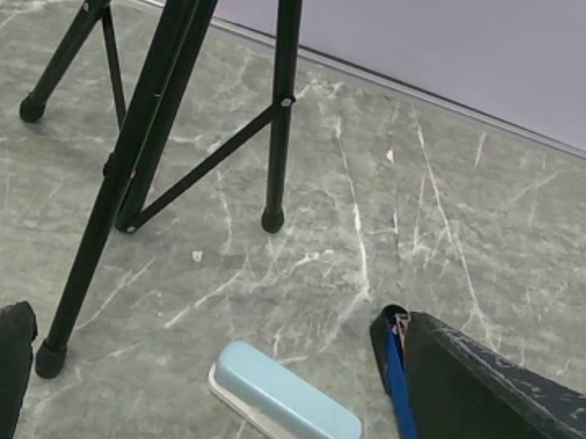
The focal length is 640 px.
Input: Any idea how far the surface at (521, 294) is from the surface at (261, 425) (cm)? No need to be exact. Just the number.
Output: 31
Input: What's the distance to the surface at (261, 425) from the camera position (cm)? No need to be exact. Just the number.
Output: 43
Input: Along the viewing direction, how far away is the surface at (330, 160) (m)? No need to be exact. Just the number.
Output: 0.62
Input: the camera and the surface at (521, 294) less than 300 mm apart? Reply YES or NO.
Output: NO
